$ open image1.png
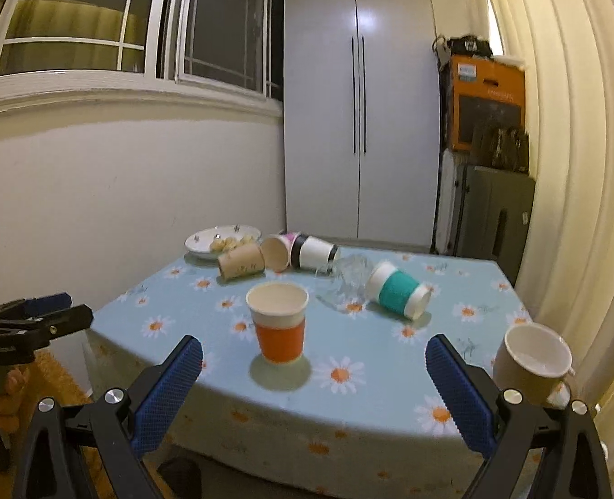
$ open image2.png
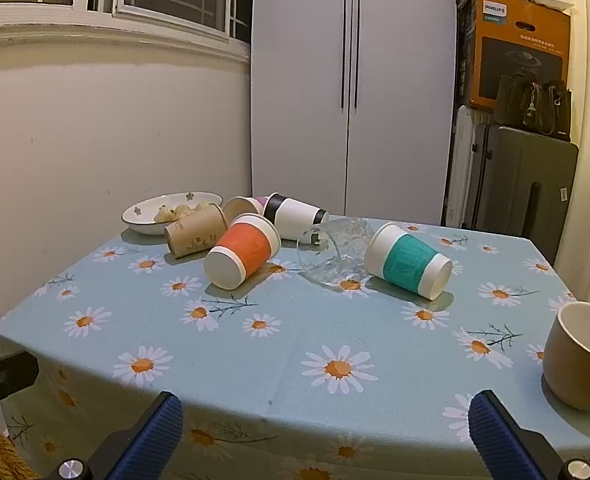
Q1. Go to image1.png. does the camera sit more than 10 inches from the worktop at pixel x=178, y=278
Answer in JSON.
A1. {"estimate": true}

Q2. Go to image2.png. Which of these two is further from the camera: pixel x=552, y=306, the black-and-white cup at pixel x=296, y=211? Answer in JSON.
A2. {"estimate": "black-and-white cup at pixel x=296, y=211"}

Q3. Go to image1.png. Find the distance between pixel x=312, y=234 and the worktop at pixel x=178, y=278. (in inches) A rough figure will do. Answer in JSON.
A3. {"estimate_in": 56}

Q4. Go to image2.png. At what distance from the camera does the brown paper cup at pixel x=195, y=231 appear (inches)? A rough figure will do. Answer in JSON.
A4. {"estimate_in": 20}

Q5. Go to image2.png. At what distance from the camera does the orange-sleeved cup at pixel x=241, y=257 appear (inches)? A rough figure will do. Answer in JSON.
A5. {"estimate_in": 16}

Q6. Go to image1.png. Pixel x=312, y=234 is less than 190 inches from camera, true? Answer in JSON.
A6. {"estimate": true}

